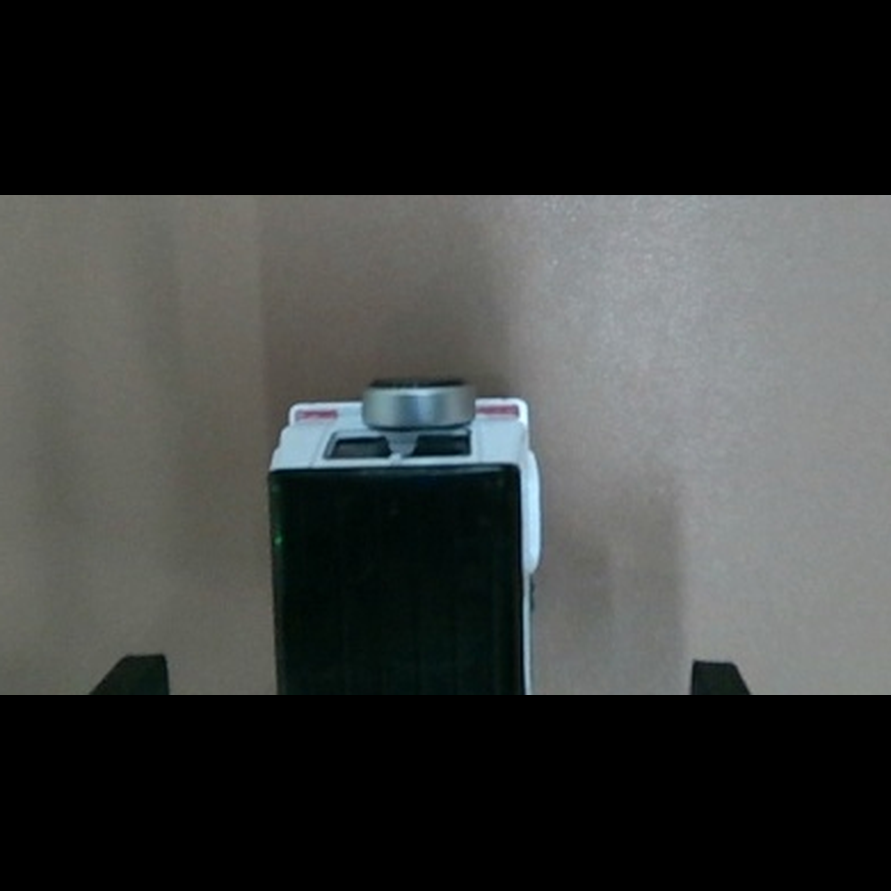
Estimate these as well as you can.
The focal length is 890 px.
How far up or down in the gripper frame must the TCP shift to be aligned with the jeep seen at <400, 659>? 1.4cm up
